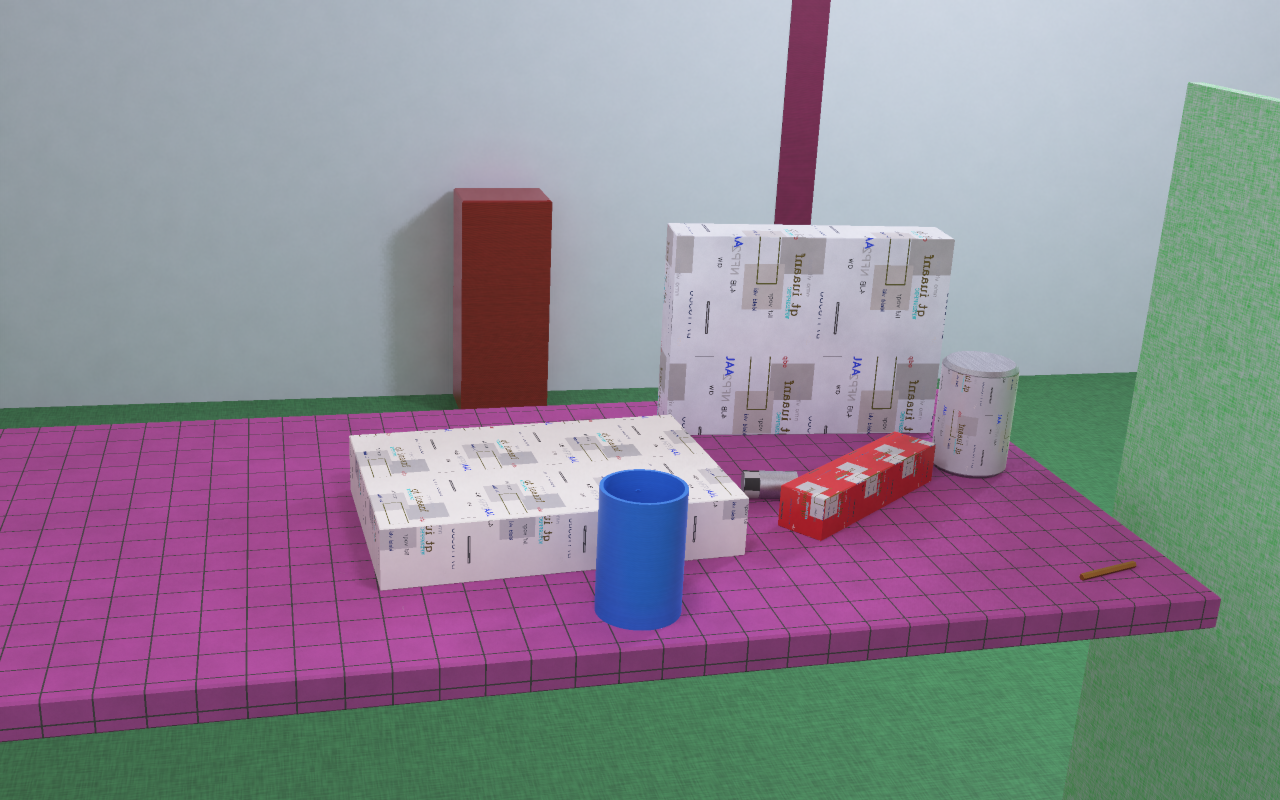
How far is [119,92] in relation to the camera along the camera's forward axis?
3.282 m

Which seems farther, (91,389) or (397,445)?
(91,389)

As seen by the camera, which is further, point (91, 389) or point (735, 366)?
point (91, 389)

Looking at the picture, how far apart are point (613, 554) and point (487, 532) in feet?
0.391

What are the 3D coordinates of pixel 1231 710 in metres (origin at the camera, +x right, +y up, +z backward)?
(0.656, -0.344, -1.556)

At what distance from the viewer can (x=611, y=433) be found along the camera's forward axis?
4.237ft

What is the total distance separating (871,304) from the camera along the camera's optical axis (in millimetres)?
1425

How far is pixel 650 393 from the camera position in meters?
3.800

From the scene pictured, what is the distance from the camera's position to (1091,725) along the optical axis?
1829mm

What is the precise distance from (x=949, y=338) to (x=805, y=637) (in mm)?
3060

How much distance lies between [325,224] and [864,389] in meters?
2.318

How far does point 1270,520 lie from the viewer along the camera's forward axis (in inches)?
58.36

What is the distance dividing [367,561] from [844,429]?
0.554m

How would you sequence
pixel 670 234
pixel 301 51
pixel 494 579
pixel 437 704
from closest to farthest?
1. pixel 494 579
2. pixel 670 234
3. pixel 437 704
4. pixel 301 51

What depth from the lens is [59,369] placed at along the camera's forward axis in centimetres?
346.6

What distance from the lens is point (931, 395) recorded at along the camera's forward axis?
1470 millimetres

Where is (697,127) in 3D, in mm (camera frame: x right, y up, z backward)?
(149, 705, -3628)
